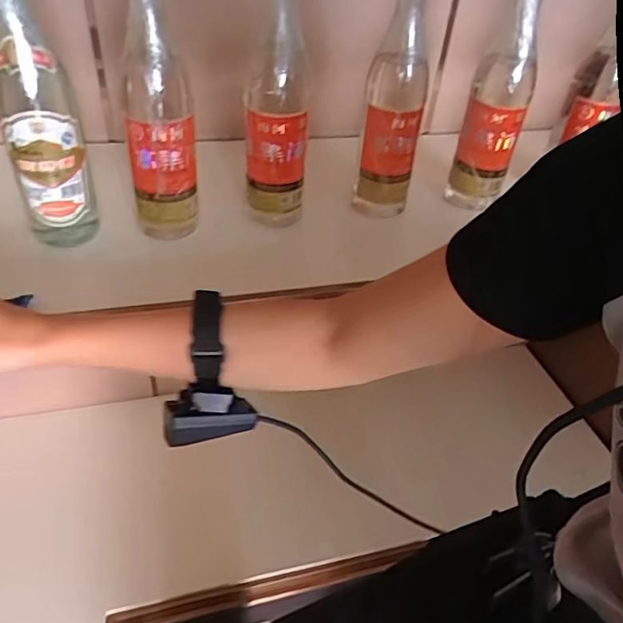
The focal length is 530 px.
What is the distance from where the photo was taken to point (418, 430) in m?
0.893

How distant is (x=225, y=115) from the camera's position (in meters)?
0.804

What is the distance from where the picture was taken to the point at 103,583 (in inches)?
30.83

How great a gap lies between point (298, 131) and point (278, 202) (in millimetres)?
81

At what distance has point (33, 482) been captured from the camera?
2.490ft

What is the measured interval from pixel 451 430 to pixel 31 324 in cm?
70.4

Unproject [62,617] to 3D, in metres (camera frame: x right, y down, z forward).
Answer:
(-0.349, 0.429, 0.759)

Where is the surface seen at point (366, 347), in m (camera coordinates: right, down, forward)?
(0.039, 0.025, 0.373)

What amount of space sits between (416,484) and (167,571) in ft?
1.354

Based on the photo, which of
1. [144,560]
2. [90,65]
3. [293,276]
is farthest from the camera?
[144,560]

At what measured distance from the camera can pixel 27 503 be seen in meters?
0.755

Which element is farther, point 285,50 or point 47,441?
point 47,441

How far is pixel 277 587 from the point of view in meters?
0.834

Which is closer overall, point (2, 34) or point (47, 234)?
point (2, 34)

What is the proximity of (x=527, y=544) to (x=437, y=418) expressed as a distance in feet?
1.411

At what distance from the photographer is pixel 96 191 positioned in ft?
2.548

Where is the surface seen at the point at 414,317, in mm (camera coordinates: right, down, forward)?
(66, 4, 341)

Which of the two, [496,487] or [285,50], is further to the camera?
[496,487]

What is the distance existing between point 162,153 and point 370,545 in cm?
69.0

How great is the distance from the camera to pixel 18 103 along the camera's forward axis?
18.16 inches

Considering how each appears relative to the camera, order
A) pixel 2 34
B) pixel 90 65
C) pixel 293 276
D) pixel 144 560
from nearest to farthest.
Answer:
1. pixel 2 34
2. pixel 90 65
3. pixel 293 276
4. pixel 144 560

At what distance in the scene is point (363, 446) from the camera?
2.881ft

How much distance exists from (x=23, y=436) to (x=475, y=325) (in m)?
0.676
